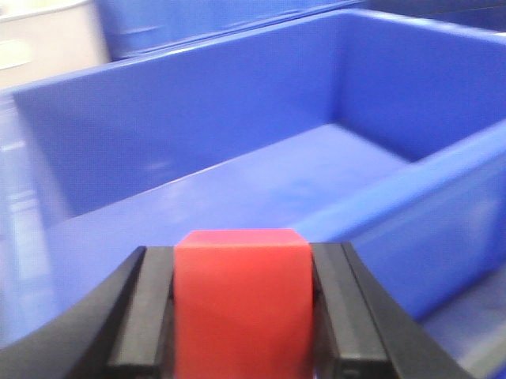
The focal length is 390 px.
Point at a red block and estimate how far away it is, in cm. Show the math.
Location: (243, 282)
Edges: (175, 304), (311, 304)
Apparent span = 311 - 175 = 136 px
Real span: about 3.3 cm
Depth = focal length * real span / apparent span = 390 * 3.3 / 136 = 9.5 cm
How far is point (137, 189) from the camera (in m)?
0.50
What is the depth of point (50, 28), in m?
0.41
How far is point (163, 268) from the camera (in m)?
0.10
